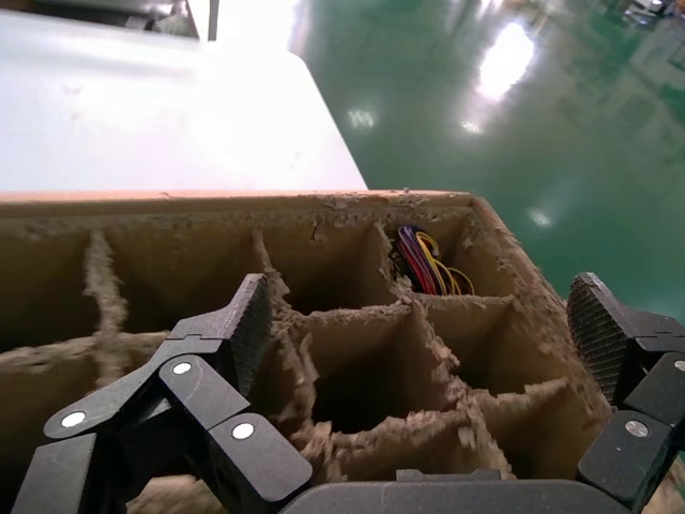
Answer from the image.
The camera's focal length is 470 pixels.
closest to lens, the surface at (299,157) or the surface at (122,403): The surface at (122,403).
the surface at (603,334) distance from lens: 0.116 metres.
distance camera to the surface at (279,319): 0.290 metres.
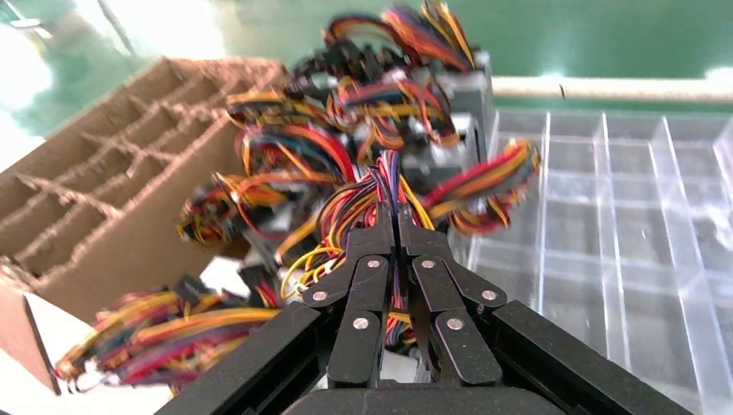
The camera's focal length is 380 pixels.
closest to lens, the surface at (36,287) or the surface at (498,240): The surface at (36,287).
the surface at (631,196) distance from lens: 0.475 metres.
distance camera to the surface at (171,341): 0.249 metres.
